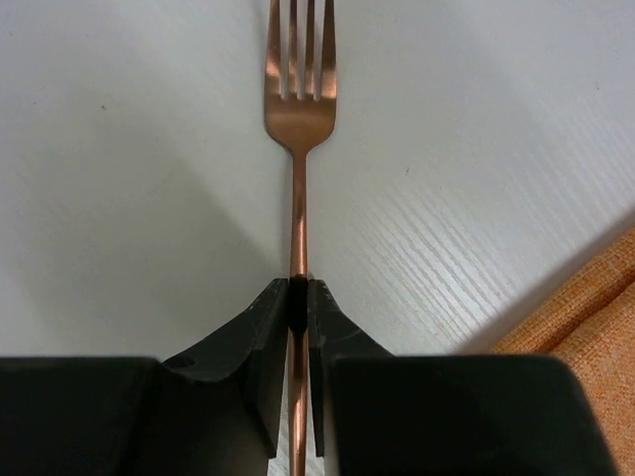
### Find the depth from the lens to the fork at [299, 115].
Depth: 14.2 cm.

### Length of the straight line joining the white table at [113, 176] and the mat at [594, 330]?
roughly 17.9 cm

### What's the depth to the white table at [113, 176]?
I'd say 14.4 cm.

